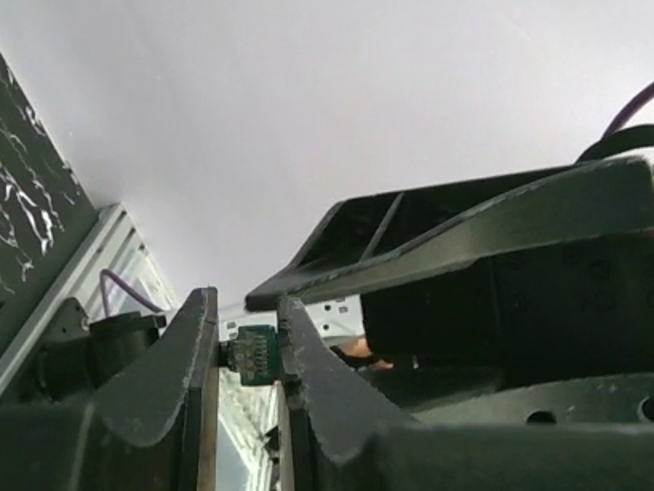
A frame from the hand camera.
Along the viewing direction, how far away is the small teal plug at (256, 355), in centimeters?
around 14.2 centimeters
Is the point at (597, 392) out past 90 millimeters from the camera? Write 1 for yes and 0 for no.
1
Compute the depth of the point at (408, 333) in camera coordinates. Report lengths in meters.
around 0.235 meters
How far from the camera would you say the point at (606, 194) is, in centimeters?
around 19.3 centimeters
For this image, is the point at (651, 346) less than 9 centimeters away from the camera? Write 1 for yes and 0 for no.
0
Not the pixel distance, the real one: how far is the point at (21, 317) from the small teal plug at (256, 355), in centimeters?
around 56.1 centimeters
